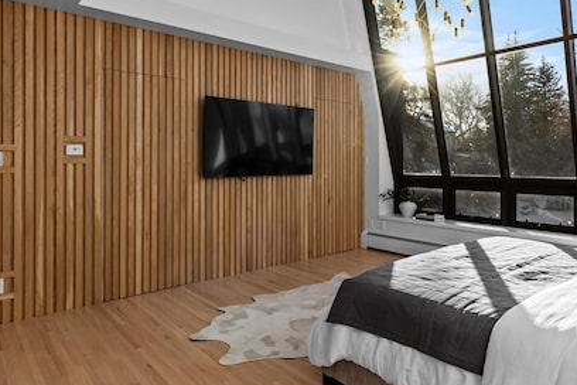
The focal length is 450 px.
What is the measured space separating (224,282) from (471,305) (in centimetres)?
312

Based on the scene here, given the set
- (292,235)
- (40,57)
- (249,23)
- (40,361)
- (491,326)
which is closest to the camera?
(491,326)

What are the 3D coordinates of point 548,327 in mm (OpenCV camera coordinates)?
(990, 512, 1656)

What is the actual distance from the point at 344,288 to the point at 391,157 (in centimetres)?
405

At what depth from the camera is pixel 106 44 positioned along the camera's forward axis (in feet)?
13.2

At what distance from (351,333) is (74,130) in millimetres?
2923

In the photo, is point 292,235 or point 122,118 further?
point 292,235

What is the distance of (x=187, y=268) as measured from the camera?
184 inches

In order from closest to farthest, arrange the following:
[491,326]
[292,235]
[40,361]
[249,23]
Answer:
1. [491,326]
2. [40,361]
3. [249,23]
4. [292,235]

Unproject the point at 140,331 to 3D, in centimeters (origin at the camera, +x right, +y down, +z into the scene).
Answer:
(-105, 100, 347)

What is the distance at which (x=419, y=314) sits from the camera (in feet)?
6.75

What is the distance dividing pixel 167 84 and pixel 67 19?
0.96 metres

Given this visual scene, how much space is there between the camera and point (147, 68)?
4.24 meters

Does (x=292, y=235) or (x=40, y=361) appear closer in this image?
(x=40, y=361)

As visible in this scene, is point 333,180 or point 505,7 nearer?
point 505,7

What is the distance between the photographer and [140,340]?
3.32 m

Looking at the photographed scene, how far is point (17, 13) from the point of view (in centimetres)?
360

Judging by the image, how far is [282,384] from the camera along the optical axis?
8.66 feet

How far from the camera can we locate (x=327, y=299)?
403 centimetres

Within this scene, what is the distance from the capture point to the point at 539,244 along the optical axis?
3.12 m

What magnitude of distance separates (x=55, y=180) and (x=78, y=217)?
36 cm

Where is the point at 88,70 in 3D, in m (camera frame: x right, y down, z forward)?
(-1.70, -1.06, 3.95)

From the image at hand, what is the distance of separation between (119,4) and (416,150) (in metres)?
3.97
